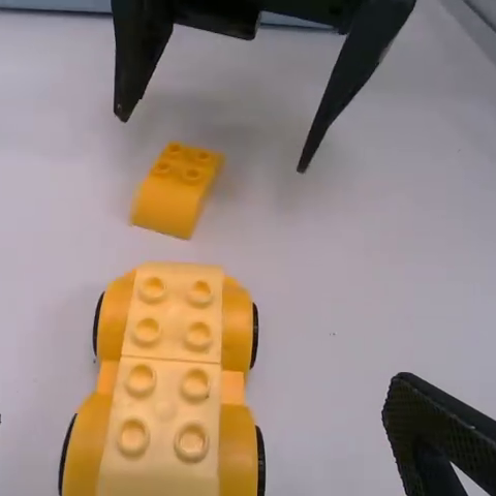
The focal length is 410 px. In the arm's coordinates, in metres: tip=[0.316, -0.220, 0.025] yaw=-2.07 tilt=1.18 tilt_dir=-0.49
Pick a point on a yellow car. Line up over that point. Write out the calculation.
Yellow car: at (169, 357)
Spot straight below the gripper: (194, 430)
Offset right in the image ≈ -0.007 m
Offset up in the image ≈ 0.022 m
Image right, in the arm's axes = (cos(yaw), sin(yaw)) = (cos(-2.07), sin(-2.07)) = (-0.479, -0.878)
Image up, in the arm's axes = (-sin(yaw), cos(yaw)) = (0.878, -0.479)
Move = offset right × image right + offset up × image up = -0.007 × (-0.479, -0.878) + 0.022 × (0.878, -0.479) = (0.023, -0.004) m
New position = tip + move = (0.316, -0.220) + (0.023, -0.004) = (0.339, -0.224) m
Distance to move = √(0.023² + (-0.004)²) = 0.023 m
Lined up already (within 0.02 m)? 0.023 ≥ 0.02, so no
